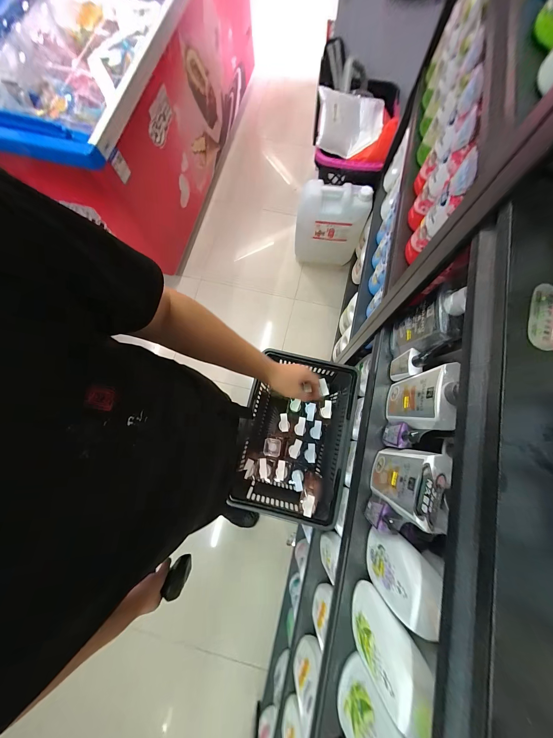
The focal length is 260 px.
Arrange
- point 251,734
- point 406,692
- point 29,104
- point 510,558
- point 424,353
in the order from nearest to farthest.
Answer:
point 510,558 < point 406,692 < point 424,353 < point 251,734 < point 29,104

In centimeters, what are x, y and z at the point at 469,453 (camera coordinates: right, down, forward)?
(19.5, 8.5, 25.9)

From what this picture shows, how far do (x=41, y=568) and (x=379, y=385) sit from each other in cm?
61.4

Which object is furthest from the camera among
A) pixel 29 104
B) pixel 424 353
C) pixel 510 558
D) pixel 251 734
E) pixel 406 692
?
pixel 29 104

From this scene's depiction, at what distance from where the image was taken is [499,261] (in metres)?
0.287

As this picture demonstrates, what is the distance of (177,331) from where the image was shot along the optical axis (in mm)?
427

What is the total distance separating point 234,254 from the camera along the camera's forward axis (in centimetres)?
203.5

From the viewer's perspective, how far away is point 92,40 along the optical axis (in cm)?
144.4

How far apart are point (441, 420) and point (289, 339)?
133.5cm

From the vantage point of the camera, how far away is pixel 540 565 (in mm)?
220

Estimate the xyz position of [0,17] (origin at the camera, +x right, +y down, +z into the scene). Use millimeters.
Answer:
(-1575, -2007, 1466)

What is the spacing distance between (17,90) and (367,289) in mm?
1914

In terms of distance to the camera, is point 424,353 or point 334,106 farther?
point 334,106

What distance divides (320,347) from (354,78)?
52.48 inches

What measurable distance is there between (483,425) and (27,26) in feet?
9.761

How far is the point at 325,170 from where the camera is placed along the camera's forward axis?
4.108ft

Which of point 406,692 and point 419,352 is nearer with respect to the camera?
point 406,692

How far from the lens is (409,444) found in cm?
46.6

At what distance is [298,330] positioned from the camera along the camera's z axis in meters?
1.665

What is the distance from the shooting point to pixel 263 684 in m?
1.132

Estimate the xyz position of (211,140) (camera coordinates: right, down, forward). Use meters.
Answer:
(-0.425, -1.483, 1.670)

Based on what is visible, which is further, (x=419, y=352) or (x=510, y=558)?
(x=419, y=352)

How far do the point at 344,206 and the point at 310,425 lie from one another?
3.562ft
